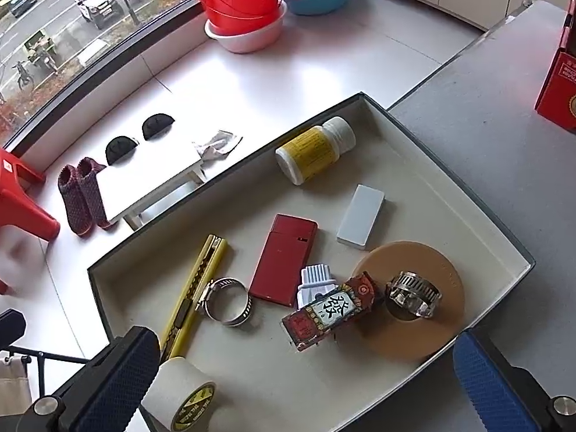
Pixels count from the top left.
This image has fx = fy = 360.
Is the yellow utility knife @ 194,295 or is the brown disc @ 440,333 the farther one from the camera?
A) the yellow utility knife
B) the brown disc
A
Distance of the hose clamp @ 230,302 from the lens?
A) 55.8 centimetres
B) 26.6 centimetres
B
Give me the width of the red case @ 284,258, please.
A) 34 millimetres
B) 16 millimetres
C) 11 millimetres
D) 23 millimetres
A
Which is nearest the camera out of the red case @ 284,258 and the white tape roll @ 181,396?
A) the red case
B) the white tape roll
B
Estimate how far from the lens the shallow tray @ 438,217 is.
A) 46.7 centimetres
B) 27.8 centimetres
B
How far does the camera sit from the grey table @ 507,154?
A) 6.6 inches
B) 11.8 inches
B
